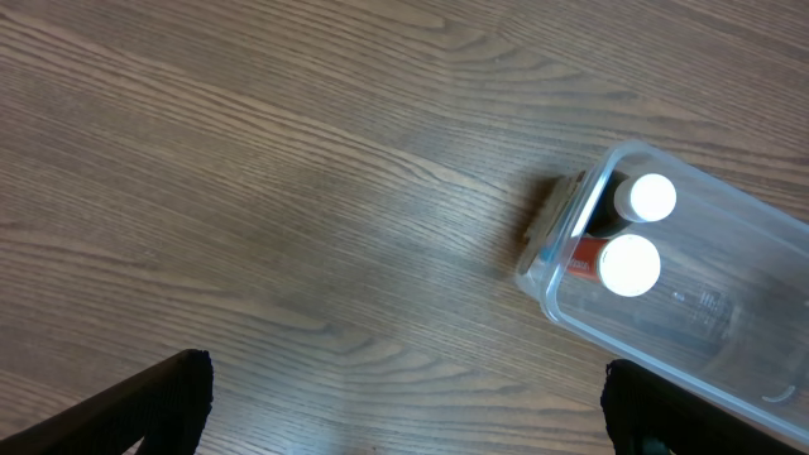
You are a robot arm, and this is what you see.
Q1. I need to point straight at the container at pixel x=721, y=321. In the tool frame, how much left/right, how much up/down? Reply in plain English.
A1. The in-plane displacement from the gripper axis to the container at pixel x=721, y=321 amounts to 0.291 meters to the right and 0.170 meters down.

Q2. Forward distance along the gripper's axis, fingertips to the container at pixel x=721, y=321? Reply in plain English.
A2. Moving straight along its axis, the tool tip reaches the level of the container at pixel x=721, y=321 after 0.230 meters.

